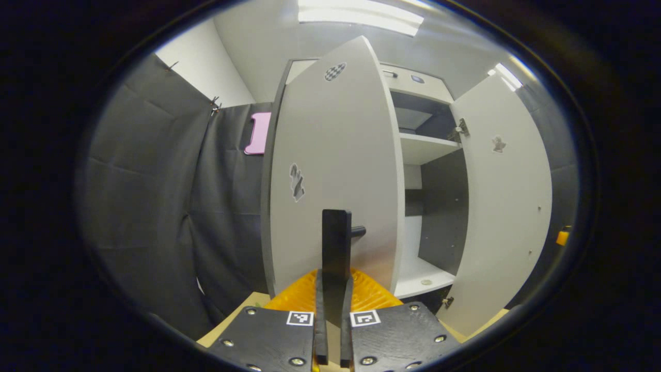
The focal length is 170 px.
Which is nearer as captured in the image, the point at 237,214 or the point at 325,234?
the point at 325,234

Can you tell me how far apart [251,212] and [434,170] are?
2.912ft

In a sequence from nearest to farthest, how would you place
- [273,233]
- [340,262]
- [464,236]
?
[340,262] < [273,233] < [464,236]

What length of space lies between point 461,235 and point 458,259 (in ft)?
0.293

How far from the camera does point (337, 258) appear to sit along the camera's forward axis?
128mm

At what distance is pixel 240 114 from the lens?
0.917 metres

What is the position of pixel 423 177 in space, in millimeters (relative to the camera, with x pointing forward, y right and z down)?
(606, 393, -48)

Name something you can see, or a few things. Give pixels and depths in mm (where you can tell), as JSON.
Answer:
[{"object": "grey sticker", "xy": [296, 182]}, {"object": "white shelves", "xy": [426, 147], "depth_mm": 408}, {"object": "checkered sticker", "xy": [335, 71]}]

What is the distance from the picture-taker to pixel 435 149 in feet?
1.346

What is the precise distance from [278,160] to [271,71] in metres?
2.327

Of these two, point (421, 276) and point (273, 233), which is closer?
point (273, 233)

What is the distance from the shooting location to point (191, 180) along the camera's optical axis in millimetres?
723

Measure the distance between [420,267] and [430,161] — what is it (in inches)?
18.23

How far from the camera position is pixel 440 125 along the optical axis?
1.441 ft

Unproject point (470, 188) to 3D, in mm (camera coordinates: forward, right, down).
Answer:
(327, 384, 2)

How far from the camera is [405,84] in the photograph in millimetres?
355

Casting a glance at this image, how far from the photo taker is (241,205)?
31.74 inches

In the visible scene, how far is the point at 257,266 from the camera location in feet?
2.581
